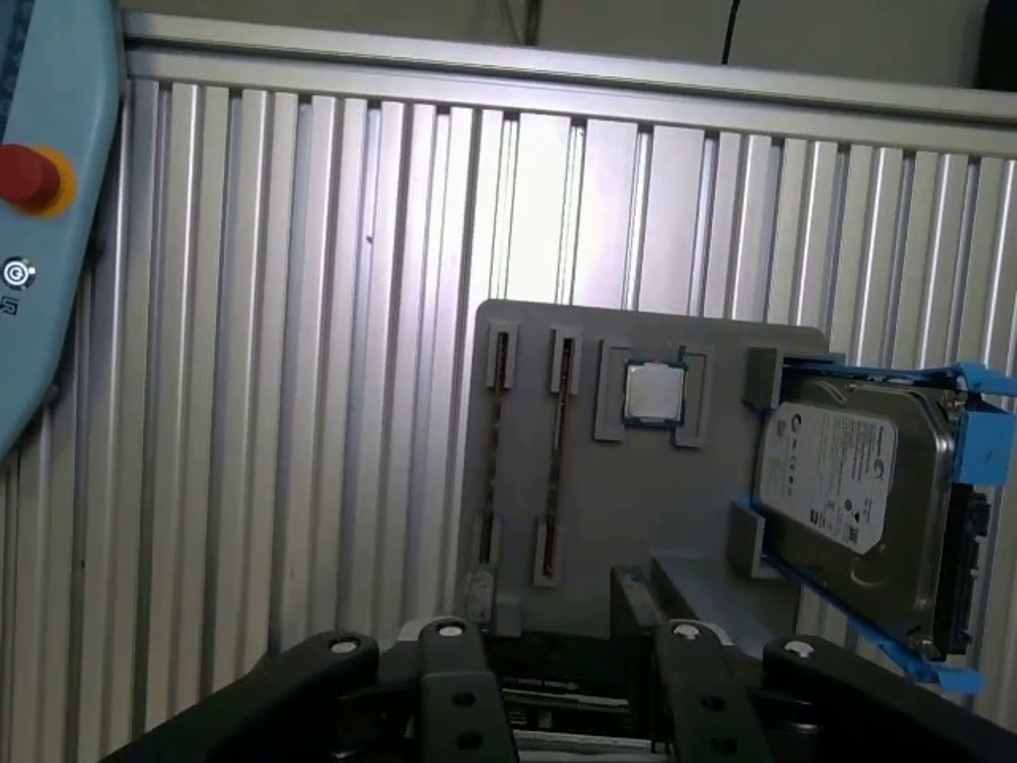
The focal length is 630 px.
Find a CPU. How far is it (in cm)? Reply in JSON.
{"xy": [650, 393], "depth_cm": 35.4}
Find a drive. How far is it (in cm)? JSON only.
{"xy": [841, 491], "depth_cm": 28.2}
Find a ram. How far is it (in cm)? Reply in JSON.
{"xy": [555, 461], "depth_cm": 36.2}
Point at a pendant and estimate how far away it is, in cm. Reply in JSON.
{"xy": [50, 271], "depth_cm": 33.0}
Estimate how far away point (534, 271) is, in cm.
36.7
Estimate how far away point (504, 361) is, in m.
0.35
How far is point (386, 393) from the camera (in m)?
0.37
